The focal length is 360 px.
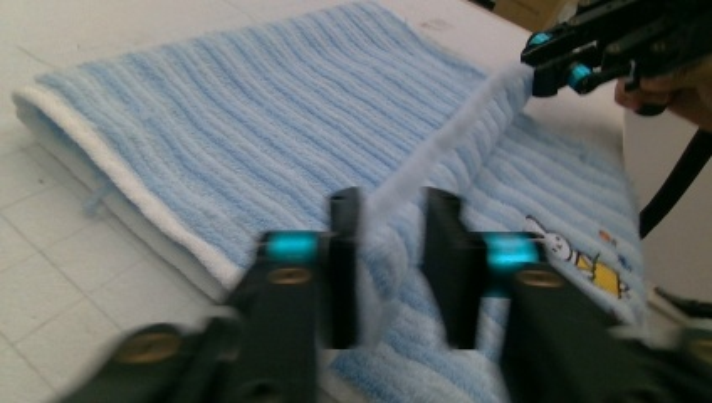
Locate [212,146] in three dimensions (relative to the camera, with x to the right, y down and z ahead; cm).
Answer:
(-6.4, -2.4, 16.3)

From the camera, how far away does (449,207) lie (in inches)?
3.65

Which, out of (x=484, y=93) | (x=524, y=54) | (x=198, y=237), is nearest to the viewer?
(x=198, y=237)

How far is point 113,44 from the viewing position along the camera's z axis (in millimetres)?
206

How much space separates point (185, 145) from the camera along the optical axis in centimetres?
15.8

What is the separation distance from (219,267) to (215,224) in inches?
0.91

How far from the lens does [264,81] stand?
0.677 ft

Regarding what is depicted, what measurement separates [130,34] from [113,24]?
0.014 metres

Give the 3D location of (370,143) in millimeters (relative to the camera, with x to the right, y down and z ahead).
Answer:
(9, -31, 198)

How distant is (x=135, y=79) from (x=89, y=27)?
0.281 feet

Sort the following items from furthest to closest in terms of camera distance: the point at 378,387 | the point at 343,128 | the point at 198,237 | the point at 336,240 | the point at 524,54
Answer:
the point at 524,54 > the point at 343,128 > the point at 198,237 > the point at 378,387 > the point at 336,240

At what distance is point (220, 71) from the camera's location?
19.3 cm

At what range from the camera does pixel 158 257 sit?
0.126 meters

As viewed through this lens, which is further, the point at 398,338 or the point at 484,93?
the point at 484,93

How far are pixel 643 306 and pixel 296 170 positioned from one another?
0.179 meters

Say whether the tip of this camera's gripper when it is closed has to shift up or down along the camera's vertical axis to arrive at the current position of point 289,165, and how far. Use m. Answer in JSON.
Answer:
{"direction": "up", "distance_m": 0.023}

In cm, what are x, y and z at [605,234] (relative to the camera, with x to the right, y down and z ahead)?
(14.3, 1.9, 20.5)

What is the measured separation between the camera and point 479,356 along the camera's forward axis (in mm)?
112

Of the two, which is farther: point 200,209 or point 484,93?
point 484,93

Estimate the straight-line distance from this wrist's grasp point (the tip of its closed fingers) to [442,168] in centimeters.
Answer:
7.3

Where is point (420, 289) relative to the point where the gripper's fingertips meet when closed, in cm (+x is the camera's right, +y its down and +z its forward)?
(1.2, 2.5, 1.5)

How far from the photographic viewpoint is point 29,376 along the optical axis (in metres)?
0.094

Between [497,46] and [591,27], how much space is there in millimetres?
170

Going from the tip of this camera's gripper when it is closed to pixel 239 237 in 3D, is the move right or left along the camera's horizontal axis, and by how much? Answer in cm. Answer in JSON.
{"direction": "left", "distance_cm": 5.1}

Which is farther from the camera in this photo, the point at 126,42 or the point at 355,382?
the point at 126,42

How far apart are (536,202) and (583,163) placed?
0.081 meters

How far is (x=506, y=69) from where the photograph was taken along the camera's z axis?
9.62 inches
